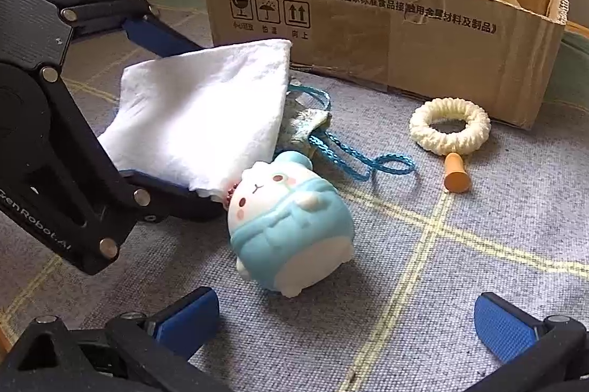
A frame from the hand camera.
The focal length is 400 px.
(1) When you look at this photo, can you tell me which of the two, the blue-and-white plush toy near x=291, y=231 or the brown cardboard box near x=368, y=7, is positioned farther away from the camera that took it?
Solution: The brown cardboard box.
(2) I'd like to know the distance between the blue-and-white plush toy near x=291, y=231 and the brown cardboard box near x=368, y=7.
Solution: 15.7 cm.
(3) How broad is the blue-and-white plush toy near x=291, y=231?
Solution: 4.3 cm.
